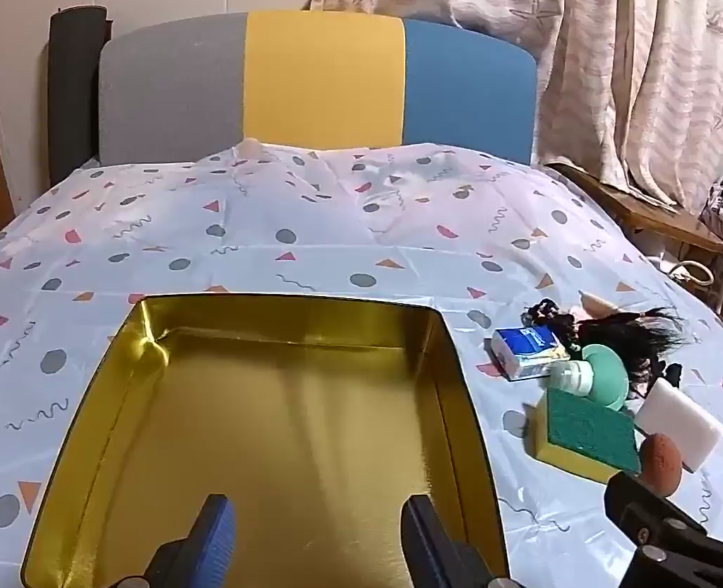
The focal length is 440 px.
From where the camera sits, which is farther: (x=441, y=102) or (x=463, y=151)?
(x=441, y=102)

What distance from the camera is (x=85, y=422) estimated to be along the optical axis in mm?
254

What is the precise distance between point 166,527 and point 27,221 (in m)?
0.731

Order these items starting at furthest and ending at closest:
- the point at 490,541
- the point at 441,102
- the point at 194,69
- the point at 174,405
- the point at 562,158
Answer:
the point at 562,158
the point at 441,102
the point at 194,69
the point at 174,405
the point at 490,541

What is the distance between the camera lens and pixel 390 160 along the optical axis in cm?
93.2

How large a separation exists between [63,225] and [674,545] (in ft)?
2.662

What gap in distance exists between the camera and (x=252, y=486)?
0.273 metres

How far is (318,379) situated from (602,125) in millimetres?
1207

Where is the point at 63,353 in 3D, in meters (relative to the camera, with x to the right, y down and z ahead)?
(-0.299, 0.046, 0.363)

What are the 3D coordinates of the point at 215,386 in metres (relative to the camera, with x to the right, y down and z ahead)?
(-0.124, 0.076, 0.348)

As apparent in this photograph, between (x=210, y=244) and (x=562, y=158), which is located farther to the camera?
(x=562, y=158)

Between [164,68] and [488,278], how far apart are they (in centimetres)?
89.6

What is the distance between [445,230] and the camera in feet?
2.330

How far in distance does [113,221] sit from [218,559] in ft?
2.096

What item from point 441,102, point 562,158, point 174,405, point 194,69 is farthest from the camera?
point 562,158

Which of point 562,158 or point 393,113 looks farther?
point 562,158

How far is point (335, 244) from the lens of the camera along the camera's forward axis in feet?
1.969

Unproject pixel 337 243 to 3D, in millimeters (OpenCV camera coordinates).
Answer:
(-33, -74, 634)

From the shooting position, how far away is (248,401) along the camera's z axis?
13.34 inches

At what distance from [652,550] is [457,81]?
113.3 cm

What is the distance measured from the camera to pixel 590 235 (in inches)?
27.91

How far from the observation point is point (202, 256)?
1.749 ft

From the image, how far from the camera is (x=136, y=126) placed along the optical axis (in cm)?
92.9
